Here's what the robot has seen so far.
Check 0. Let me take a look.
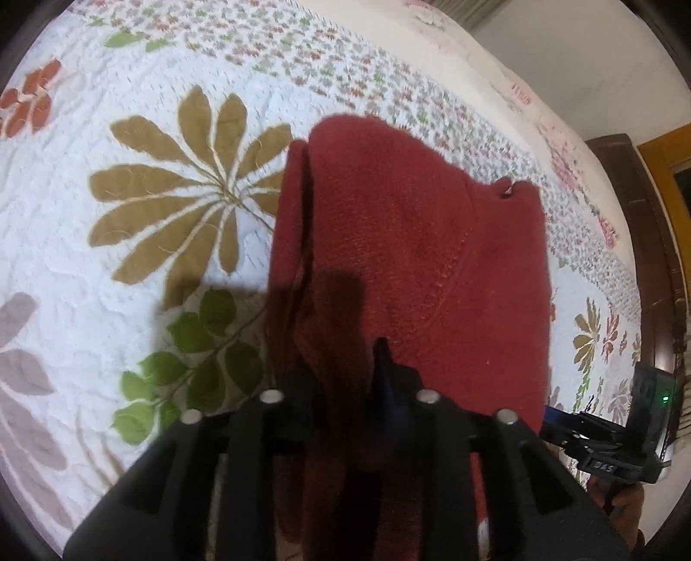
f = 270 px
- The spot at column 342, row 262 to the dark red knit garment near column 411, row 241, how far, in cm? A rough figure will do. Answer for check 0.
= 4
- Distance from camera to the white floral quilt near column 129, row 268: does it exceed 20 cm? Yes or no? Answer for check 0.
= no
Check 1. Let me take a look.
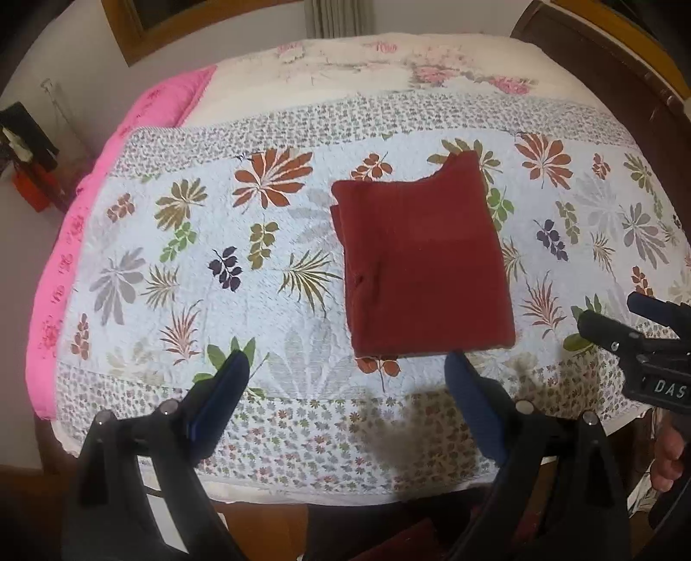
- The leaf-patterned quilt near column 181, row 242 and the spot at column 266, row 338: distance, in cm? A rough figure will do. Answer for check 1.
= 26
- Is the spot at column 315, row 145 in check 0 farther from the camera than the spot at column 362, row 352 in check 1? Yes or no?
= no
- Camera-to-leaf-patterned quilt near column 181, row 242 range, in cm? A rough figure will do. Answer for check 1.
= 43
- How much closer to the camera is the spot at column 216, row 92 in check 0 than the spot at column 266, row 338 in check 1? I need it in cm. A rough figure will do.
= 23
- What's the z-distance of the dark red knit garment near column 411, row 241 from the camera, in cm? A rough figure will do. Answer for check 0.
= 13
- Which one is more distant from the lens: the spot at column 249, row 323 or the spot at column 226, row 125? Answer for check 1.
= spot at column 226, row 125
